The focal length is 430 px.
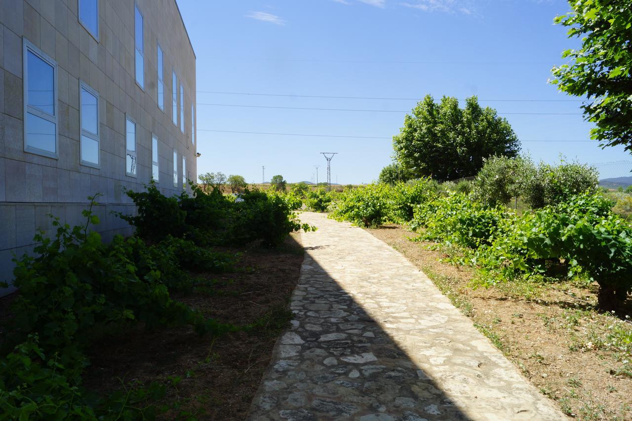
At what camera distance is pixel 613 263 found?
4.96 m

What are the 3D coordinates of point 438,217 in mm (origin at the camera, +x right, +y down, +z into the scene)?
(2923, 177, 10172)

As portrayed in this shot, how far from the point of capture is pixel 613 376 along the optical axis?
3.59 metres

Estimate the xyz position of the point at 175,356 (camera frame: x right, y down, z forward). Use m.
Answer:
(-1.31, 1.36, 3.98)

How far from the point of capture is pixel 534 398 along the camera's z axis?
10.8 feet

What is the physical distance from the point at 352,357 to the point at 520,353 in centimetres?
164

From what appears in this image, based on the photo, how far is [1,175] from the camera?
17.8 feet

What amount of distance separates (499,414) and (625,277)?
3027 millimetres

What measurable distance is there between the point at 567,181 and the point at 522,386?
20.5 metres

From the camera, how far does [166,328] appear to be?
4.78 m

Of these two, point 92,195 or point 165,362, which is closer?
point 165,362

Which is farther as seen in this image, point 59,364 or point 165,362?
point 165,362

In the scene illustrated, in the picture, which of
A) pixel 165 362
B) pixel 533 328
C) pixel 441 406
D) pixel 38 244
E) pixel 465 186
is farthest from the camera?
pixel 465 186

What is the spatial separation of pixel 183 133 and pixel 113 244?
697 inches

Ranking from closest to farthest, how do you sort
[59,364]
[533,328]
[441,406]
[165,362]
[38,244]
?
[59,364] < [441,406] < [165,362] < [533,328] < [38,244]

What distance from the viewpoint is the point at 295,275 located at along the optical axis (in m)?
7.88

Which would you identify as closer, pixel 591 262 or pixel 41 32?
pixel 591 262

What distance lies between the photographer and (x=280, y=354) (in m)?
4.11

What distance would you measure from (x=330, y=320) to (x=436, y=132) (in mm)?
35320

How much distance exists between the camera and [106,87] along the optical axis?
933 cm

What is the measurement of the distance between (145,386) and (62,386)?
840mm

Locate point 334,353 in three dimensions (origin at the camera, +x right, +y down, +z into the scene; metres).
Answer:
(0.18, 1.40, 4.16)

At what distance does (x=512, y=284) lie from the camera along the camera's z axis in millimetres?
6730
